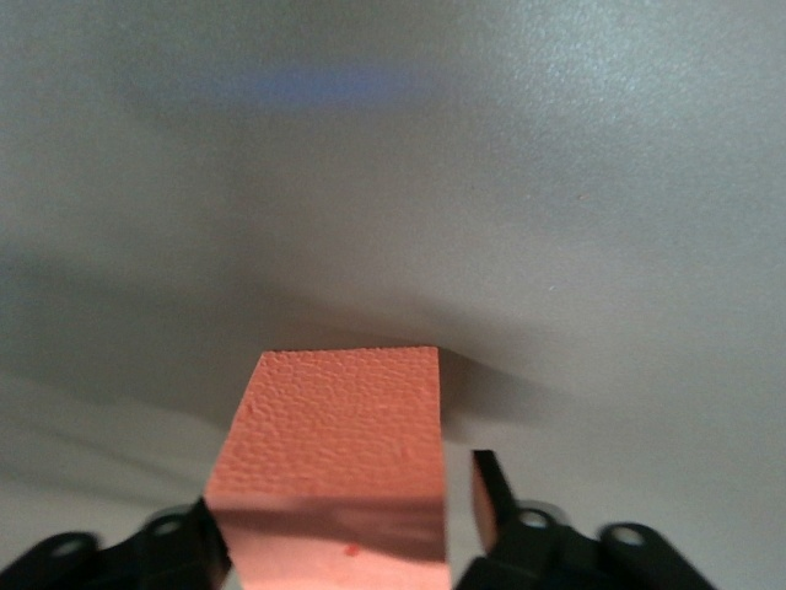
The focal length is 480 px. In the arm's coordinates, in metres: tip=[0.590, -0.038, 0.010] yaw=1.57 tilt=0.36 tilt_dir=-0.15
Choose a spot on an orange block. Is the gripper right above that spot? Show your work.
Orange block: pixel (330, 430)
Where the gripper would land: (369, 436)
Offset right in the image ≈ -0.006 m
Offset up in the image ≈ 0.038 m
Image right, in the arm's axes = (cos(yaw), sin(yaw)) = (cos(1.57), sin(1.57)) = (0.001, 1.000)
Image up, in the arm's axes = (-sin(yaw), cos(yaw)) = (-1.000, 0.001)
Move = offset right × image right + offset up × image up = -0.006 × (0.001, 1.000) + 0.038 × (-1.000, 0.001) = (-0.038, -0.006) m
Goal = tip + move = (0.590, -0.038) + (-0.038, -0.006) = (0.552, -0.044) m
Length of the move = √((-0.038)² + (-0.006)²) = 0.038 m
Lined up (within 0.02 m)? 0.038 ≥ 0.02, so no
